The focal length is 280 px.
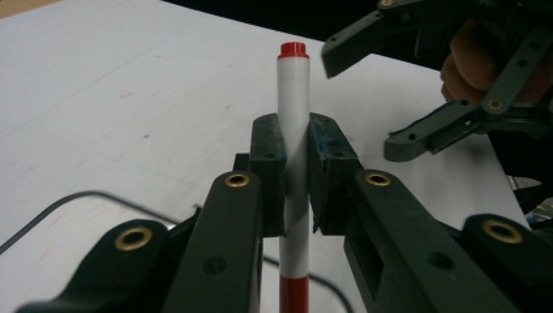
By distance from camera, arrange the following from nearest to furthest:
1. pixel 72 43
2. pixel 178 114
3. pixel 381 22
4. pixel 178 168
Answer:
pixel 381 22 → pixel 178 168 → pixel 178 114 → pixel 72 43

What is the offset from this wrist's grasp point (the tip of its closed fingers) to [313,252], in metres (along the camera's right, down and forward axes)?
(0.015, 0.056, 0.046)

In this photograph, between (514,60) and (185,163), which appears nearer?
(514,60)

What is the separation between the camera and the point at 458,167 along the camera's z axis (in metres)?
0.229

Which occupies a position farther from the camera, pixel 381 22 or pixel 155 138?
pixel 155 138

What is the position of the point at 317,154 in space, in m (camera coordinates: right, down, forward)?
(0.012, -0.001, 0.082)

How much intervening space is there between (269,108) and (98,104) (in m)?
0.134

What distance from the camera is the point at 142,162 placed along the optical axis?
181mm

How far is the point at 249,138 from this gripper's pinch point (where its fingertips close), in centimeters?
11.0

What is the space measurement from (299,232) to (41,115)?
20.9 centimetres

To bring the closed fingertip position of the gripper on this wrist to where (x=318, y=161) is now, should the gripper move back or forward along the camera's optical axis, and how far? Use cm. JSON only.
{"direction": "back", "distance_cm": 2.7}

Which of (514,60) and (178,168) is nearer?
(514,60)

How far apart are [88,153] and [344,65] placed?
0.170 meters

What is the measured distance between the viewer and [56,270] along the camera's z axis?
0.411 feet

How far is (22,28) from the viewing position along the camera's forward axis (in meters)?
0.282

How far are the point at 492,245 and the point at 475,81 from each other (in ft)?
0.500

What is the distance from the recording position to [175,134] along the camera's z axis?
20.5 cm

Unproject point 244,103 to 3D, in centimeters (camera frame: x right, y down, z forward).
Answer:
(-2.8, -4.6, 24.6)

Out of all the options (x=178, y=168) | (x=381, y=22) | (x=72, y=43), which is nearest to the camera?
(x=381, y=22)

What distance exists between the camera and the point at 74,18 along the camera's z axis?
316 mm

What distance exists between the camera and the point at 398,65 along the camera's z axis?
14.01 inches

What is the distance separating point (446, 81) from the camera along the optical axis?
19.5cm

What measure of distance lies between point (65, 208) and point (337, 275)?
0.479 feet

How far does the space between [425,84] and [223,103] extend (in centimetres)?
23.8

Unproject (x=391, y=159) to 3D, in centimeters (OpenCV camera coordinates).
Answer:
(5.5, 0.1, 13.5)

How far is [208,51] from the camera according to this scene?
12.12 inches

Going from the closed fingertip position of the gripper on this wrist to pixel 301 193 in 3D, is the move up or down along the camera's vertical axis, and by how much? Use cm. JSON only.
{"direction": "down", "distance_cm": 1.7}
